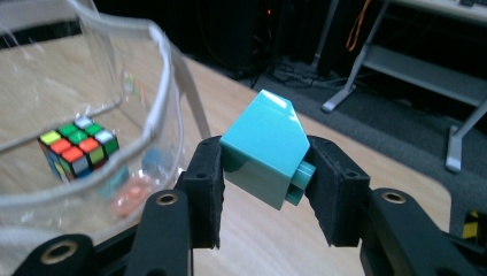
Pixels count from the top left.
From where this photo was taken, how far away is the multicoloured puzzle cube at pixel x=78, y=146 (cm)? 26.3 centimeters.
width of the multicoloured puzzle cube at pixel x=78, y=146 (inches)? 2.8 inches.
